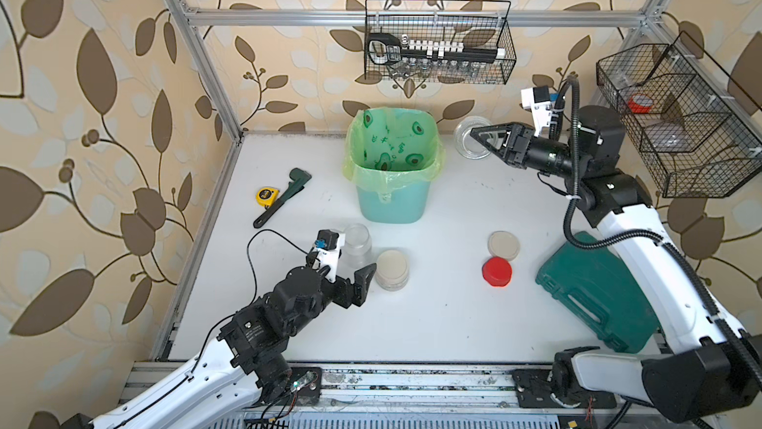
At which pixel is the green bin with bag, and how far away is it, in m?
(393, 155), 1.043 m
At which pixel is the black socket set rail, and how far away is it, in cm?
(383, 48), 85.4 cm
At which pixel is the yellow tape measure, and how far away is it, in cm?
(266, 196), 103.5 cm
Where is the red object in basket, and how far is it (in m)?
(641, 103), 0.817 m
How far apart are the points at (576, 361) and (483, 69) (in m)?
0.634
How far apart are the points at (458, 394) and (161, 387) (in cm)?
55.4
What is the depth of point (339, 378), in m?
0.769
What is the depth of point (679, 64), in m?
0.795
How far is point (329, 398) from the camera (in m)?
0.739
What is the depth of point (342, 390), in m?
0.756
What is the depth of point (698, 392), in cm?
38.9
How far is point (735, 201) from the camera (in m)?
0.702
